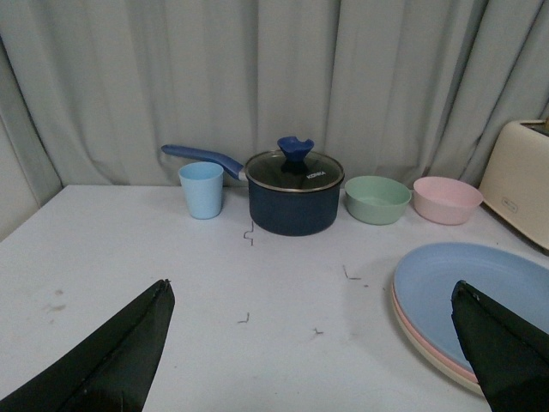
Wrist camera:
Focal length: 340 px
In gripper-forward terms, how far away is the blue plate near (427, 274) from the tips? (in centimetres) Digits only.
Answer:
28.6
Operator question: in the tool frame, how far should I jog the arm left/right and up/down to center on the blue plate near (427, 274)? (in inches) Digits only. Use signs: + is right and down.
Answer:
8.0, 9.5
